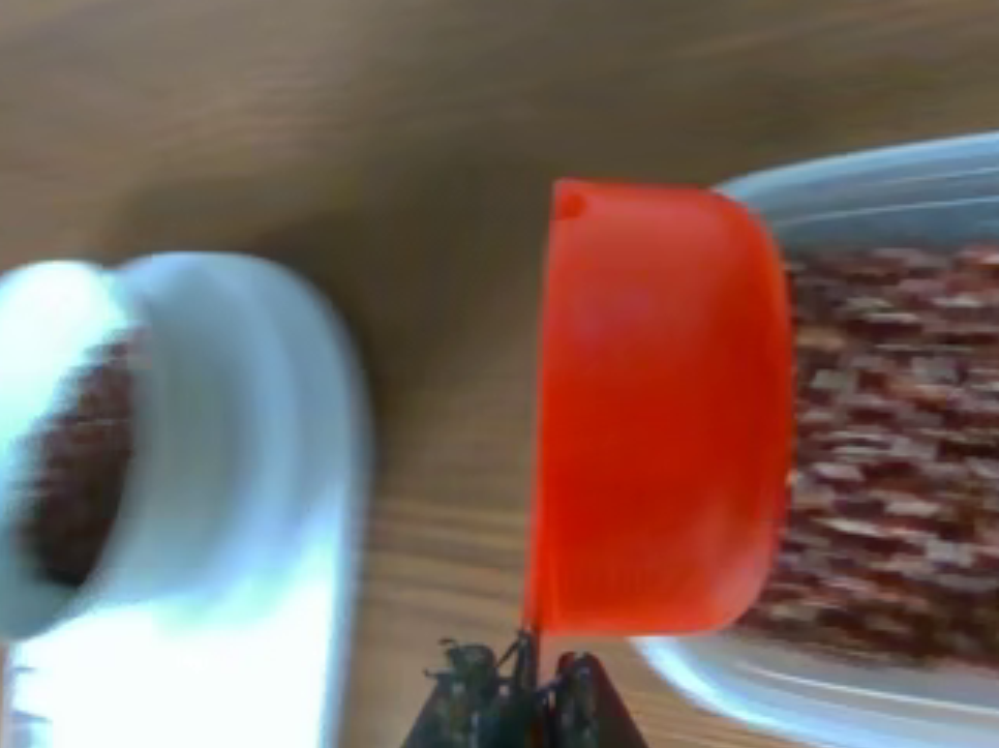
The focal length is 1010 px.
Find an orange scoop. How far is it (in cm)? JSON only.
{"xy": [662, 426], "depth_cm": 10.4}
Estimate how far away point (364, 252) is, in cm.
37.2
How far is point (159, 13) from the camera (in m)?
0.469
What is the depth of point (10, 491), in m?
0.358
